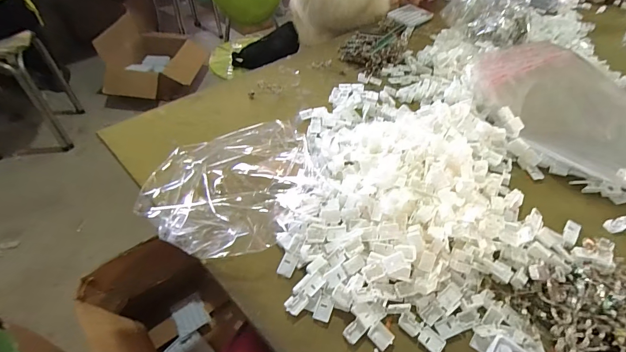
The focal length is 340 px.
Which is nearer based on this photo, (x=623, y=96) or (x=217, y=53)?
(x=623, y=96)

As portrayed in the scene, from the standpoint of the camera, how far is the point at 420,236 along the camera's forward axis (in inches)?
16.99

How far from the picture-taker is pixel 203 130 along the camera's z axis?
26.18 inches

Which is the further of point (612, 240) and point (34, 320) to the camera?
point (34, 320)

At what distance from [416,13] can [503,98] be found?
1.619ft

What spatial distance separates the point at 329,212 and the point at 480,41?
569mm

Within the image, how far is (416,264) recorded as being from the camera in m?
0.44

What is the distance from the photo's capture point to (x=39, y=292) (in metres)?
1.28

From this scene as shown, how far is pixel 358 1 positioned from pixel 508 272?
0.87 metres

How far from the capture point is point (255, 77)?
0.76 m

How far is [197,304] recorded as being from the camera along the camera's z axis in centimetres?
112.7

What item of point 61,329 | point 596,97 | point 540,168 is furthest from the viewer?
point 61,329

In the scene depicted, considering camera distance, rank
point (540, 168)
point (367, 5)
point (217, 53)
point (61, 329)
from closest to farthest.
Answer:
point (540, 168) < point (367, 5) < point (61, 329) < point (217, 53)

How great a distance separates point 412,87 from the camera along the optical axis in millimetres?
751

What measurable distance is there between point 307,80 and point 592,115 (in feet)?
2.04

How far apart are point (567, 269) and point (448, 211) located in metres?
0.17

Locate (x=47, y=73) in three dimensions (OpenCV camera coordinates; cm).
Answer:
(-119.6, -47.4, 163.2)

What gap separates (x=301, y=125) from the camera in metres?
0.67

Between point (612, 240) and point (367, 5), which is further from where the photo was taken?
point (367, 5)

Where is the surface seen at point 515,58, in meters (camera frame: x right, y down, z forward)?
(0.448, -0.262, 0.710)

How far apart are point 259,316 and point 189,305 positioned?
31.87 inches

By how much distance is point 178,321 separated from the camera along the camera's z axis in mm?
1100

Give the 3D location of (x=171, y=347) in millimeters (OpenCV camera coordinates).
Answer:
(-409, 498, 1059)
